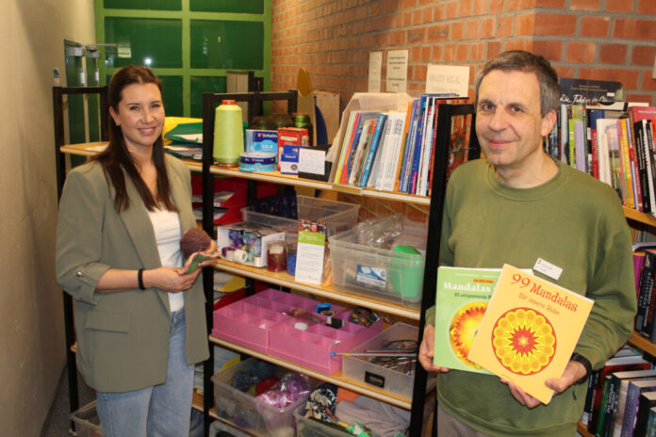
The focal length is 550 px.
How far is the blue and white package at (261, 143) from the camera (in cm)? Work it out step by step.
Opposite edges: (244, 143), (278, 143)
True span ≈ 14.5 cm
Span in the image = 278 - 244 = 34 px
Distance from the camera = focal length * true span / span in the image = 550 * 14.5 / 34 = 234.6 cm
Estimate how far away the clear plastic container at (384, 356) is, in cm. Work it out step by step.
Opposite edges: (342, 360), (416, 360)
True span ≈ 29.2 cm
Span in the image = 416 - 342 = 74 px
Distance from the camera = focal length * true span / span in the image = 550 * 29.2 / 74 = 217.0 cm
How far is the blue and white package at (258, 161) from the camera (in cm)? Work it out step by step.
Opposite edges: (239, 161), (276, 163)
True span ≈ 15.4 cm
Span in the image = sqrt((276 - 239)^2 + (163 - 161)^2) = 37 px
Distance from the camera = focal length * true span / span in the image = 550 * 15.4 / 37 = 228.9 cm
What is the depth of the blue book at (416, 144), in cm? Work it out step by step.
Opposite edges: (421, 95), (411, 193)
True span ≈ 34.2 cm
Span in the image = sqrt((421 - 411)^2 + (193 - 95)^2) = 99 px
Distance from the camera = focal length * true span / span in the image = 550 * 34.2 / 99 = 190.0 cm
